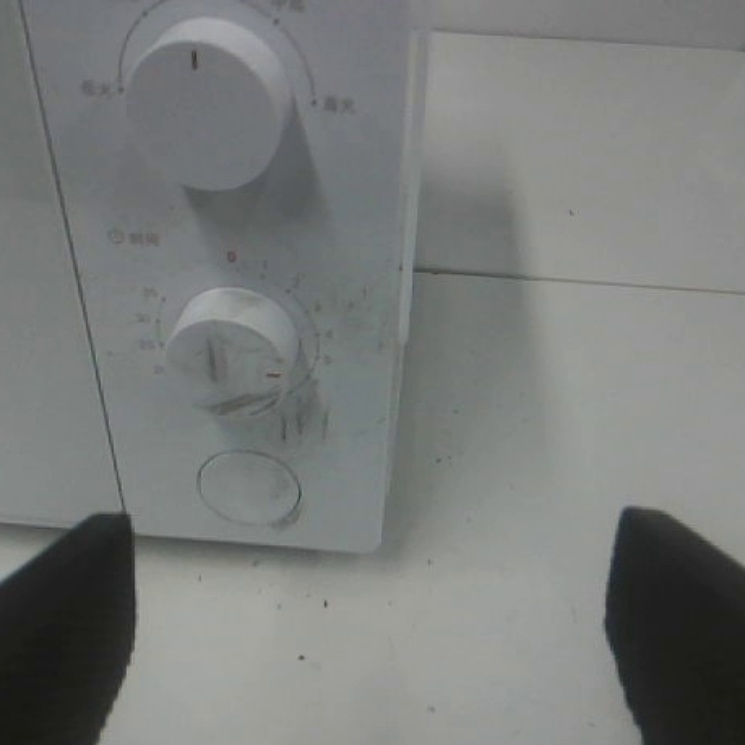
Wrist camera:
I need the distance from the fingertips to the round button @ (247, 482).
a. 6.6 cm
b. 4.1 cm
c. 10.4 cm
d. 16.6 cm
d. 16.6 cm
